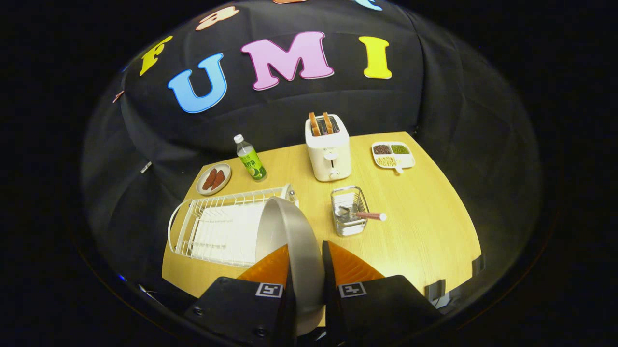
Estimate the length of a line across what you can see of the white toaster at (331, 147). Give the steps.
Physical span ~ 11.7 cm
Endpoints: (308, 151), (349, 144)
Span in the image = sqrt((349 - 308)**2 + (151 - 144)**2) = 42 px
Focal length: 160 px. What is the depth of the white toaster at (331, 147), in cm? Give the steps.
Distance from the camera = focal length * physical span / span in the image = 160 * 11.7 / 42 = 44.6 cm
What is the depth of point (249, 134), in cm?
71.6
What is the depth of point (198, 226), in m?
0.45
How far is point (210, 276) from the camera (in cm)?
31.2
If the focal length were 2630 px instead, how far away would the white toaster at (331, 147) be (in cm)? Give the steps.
Distance from the camera = focal length * physical span / span in the image = 2630 * 11.7 / 42 = 732.6 cm
